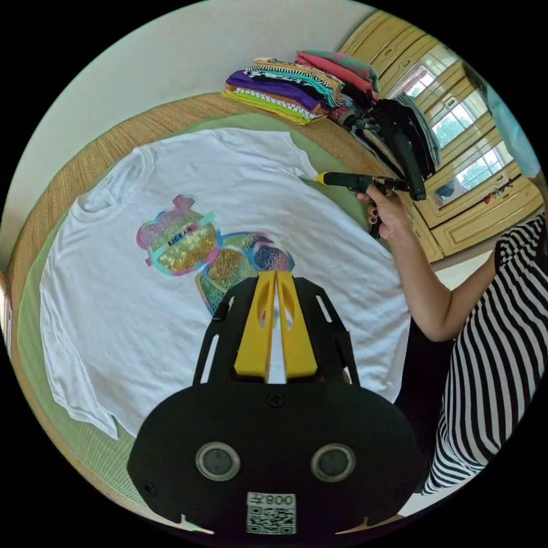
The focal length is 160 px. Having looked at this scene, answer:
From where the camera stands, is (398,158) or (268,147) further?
(398,158)

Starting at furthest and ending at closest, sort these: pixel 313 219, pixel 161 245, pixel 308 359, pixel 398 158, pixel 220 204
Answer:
pixel 398 158 > pixel 313 219 > pixel 220 204 > pixel 161 245 > pixel 308 359

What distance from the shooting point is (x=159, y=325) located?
0.516 feet

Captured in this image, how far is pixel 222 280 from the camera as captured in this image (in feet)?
0.636

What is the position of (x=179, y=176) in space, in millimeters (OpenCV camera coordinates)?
(-164, -171, 208)

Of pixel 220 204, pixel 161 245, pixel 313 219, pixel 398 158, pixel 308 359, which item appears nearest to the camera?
pixel 308 359

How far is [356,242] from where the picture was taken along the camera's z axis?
283mm

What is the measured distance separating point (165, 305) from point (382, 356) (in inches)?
13.34

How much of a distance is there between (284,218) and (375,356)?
274mm

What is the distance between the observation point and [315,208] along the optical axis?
0.897 feet

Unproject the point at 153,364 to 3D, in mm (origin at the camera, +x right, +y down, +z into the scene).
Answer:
(-149, 102, 143)

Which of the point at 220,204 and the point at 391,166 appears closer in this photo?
the point at 220,204

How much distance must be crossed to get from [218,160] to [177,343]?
0.306 m

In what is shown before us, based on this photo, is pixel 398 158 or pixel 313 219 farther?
pixel 398 158

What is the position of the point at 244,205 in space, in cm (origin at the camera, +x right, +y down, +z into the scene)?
(-5.0, -11.4, 23.2)

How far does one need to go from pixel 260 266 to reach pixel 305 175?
230 millimetres

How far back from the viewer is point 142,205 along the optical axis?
6.98 inches

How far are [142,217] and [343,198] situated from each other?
384 mm

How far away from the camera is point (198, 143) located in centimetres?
23.6

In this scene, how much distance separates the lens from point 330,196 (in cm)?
30.3

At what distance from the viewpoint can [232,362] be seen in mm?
63

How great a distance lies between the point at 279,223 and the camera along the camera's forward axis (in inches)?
9.51

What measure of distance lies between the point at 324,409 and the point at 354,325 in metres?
0.217
